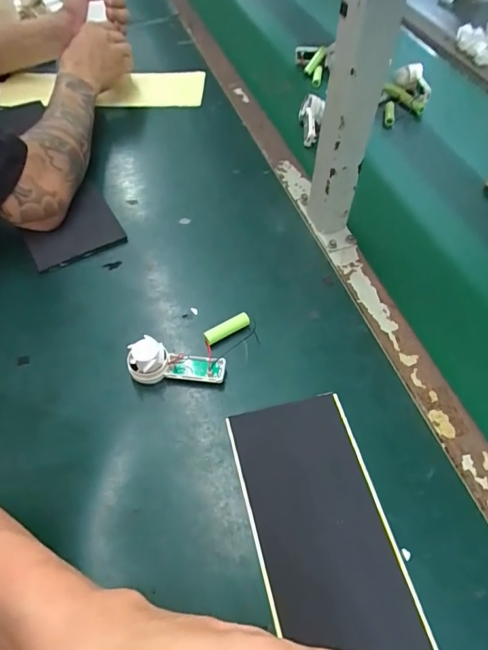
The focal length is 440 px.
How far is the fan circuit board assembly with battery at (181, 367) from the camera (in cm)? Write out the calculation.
Opposite edges: (127, 354), (249, 325)
Physical span ≈ 12.3 cm
Span in the image = √((249 - 127)² + (354 - 325)²) = 125 px
Distance from the camera = focal length · physical span / span in the image = 440 · 12.3 / 125 = 43.3 cm
